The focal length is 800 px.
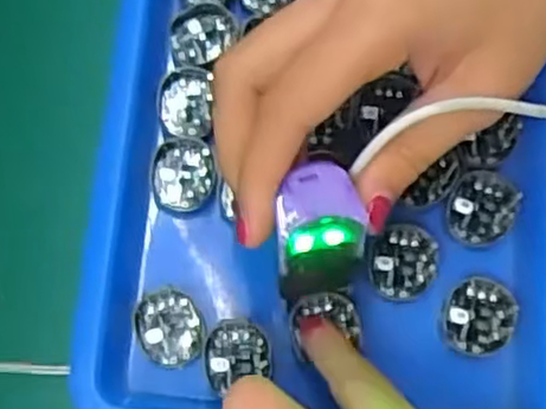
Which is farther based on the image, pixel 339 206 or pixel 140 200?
pixel 140 200

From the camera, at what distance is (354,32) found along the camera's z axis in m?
0.22

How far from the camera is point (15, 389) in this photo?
0.30 metres

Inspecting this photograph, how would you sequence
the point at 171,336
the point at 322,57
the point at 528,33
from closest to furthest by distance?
the point at 322,57 < the point at 528,33 < the point at 171,336

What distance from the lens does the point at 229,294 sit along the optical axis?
30.1 cm

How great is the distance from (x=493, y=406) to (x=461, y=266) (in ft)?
0.18

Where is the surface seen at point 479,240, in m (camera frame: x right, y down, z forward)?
(0.077, 0.013, 0.305)

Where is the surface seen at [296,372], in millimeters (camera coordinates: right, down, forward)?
(9, 61, 293)

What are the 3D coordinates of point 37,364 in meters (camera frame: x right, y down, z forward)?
(-0.089, 0.061, 0.301)

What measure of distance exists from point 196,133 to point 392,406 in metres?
0.14

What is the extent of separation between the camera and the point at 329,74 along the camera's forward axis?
0.734ft

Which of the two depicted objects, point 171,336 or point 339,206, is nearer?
point 339,206

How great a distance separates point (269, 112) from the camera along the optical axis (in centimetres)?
22.7

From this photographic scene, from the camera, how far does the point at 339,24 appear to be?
0.732 ft

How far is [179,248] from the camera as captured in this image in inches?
11.93

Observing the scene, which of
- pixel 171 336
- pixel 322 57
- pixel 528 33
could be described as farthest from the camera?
pixel 171 336

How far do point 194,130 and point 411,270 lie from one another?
0.10m

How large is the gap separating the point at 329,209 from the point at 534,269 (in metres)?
0.11

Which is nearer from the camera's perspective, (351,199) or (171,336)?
(351,199)

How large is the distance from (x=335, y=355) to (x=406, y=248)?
5.9cm

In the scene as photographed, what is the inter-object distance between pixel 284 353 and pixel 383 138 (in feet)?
0.32

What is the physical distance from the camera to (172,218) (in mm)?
306

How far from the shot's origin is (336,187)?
0.24 m
